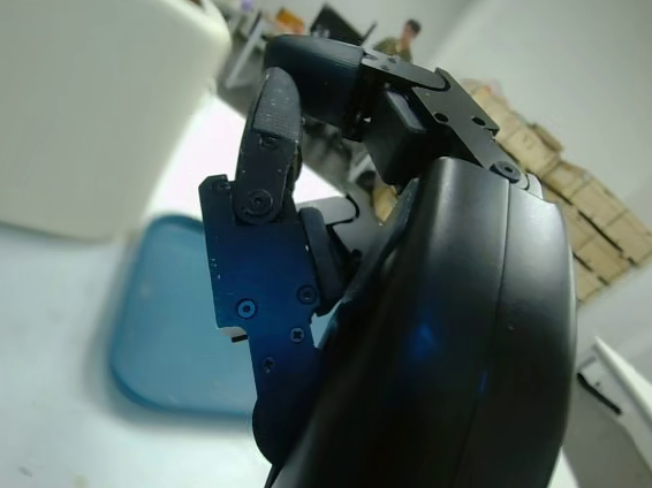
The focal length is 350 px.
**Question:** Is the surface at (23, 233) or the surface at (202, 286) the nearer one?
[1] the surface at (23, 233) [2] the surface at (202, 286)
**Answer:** 1

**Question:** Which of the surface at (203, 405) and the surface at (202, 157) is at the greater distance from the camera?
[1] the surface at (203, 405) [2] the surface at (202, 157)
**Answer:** 2

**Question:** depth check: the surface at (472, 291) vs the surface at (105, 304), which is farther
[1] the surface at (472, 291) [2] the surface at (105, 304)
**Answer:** 2

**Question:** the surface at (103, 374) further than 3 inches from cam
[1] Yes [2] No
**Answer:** 1

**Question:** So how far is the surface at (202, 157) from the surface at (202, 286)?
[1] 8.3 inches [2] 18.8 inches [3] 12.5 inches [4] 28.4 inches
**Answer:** 1

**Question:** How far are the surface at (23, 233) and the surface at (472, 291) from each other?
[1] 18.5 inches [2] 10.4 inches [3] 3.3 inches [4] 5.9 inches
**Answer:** 2

